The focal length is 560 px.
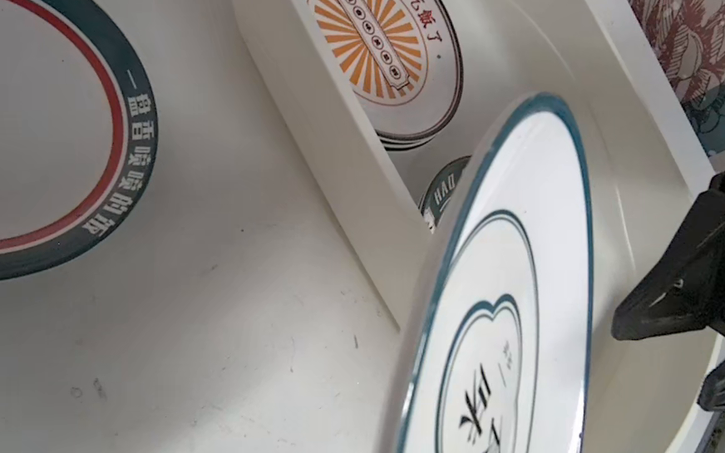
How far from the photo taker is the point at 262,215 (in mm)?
363

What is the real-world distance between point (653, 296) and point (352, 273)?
198mm

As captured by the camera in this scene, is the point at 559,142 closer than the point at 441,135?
Yes

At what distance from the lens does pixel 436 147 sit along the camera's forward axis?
0.47 m

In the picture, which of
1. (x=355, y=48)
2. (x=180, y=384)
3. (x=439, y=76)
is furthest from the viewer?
(x=439, y=76)

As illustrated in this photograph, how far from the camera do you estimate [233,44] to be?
0.39 metres

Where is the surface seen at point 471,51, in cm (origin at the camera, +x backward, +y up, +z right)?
(-54.5, 15.5, 10.5)

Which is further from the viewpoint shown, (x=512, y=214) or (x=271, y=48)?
(x=271, y=48)

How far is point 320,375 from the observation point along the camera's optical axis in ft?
1.15

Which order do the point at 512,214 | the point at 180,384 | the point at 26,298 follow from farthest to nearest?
the point at 180,384 > the point at 26,298 > the point at 512,214

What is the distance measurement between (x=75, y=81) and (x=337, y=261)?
0.612 ft

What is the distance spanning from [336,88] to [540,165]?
177mm

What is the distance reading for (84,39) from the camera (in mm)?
325

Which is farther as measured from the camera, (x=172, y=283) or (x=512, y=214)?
(x=172, y=283)

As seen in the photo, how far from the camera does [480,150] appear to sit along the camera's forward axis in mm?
124

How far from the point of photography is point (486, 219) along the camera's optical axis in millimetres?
133

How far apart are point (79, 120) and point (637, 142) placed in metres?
0.47

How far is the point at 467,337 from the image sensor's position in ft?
0.46

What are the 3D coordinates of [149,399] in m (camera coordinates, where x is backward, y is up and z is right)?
(-0.290, -0.085, -0.111)

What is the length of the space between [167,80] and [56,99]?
6.8 cm

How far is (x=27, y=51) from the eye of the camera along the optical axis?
30.8 cm

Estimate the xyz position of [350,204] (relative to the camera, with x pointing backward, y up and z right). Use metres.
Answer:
(-0.360, 0.012, -0.008)

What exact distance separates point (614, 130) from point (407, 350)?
1.682ft
